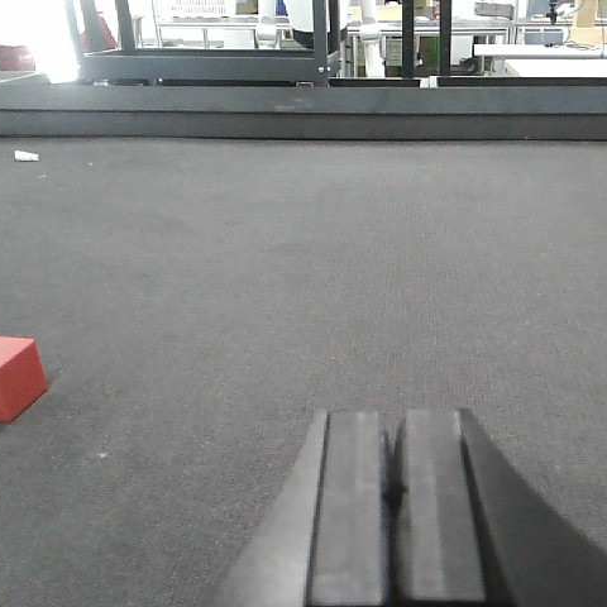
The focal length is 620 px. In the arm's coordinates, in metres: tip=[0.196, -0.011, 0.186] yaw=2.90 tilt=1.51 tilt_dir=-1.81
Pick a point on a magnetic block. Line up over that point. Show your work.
Magnetic block: at (6, 374)
Spot straight below the gripper: (385, 438)
Error right in the picture ≈ -0.210 m
Error up in the picture ≈ 0.199 m
Picture right, in the arm's axes = (cos(yaw), sin(yaw)) = (cos(2.90), sin(2.90)) = (-0.971, 0.239)
Picture up, in the arm's axes = (-sin(yaw), cos(yaw)) = (-0.239, -0.971)
Move = error right × picture right + error up × picture up = -0.210 × (-0.971, 0.239) + 0.199 × (-0.239, -0.971) = (0.156, -0.243) m
Target = tip + move = (0.196, -0.011) + (0.156, -0.243) = (0.352, -0.254) m
Distance to move = √(0.156² + (-0.243)²) = 0.289 m
Lined up before moving (within 0.02 m)? 0.289 ≥ 0.02, so no
